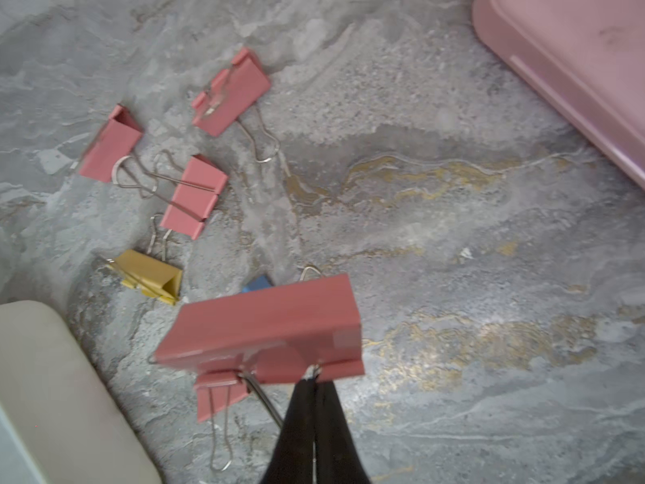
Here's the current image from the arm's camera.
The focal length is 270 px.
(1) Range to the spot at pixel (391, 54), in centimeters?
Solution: 15.5 cm.
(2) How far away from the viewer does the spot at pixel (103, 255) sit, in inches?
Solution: 8.8 in.
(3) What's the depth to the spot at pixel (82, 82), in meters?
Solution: 0.206 m.
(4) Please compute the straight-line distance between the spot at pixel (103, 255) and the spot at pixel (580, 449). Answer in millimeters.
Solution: 352 mm.
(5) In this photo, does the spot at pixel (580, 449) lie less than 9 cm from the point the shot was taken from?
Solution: Nope.
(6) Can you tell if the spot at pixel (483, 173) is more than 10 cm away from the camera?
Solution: Yep.
